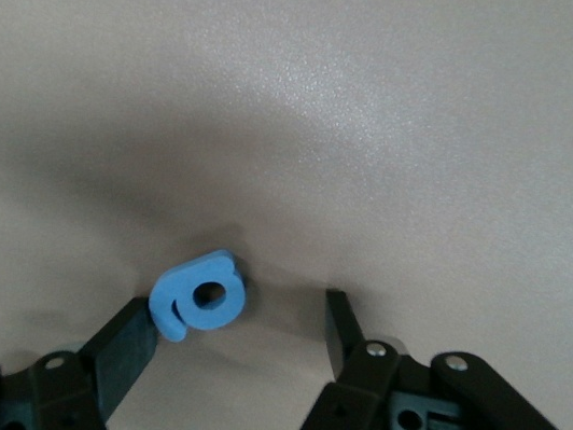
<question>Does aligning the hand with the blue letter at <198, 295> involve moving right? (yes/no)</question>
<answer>No</answer>
